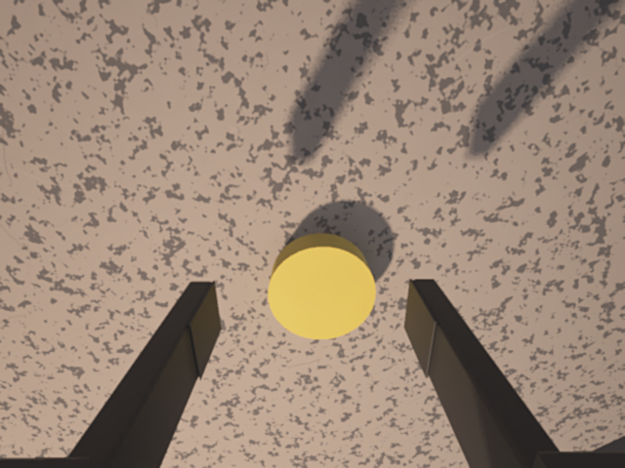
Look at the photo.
Measured from the camera, the cap at column 320, row 287 is 16.2cm away.
The z-distance from the camera to the surface at column 285, row 238 is 17.2cm.
The estimated distance from the surface at column 540, row 288 to the cap at column 320, row 287 is 13.4cm.
Depth-wise, of the surface at column 540, row 288 and the surface at column 543, row 386, the nearer is the surface at column 540, row 288.
The z-distance from the camera to the surface at column 346, row 92 is 14.5cm.
